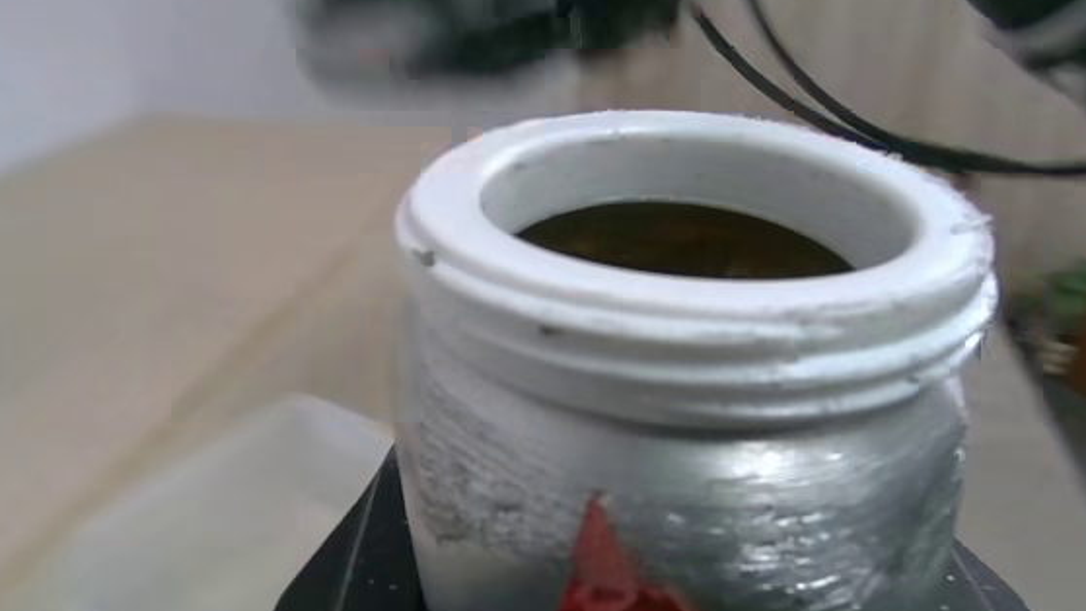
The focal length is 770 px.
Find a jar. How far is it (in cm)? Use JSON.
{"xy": [763, 431], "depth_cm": 5.2}
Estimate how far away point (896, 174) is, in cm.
6.2
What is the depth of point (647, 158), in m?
0.068
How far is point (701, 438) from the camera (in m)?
0.052
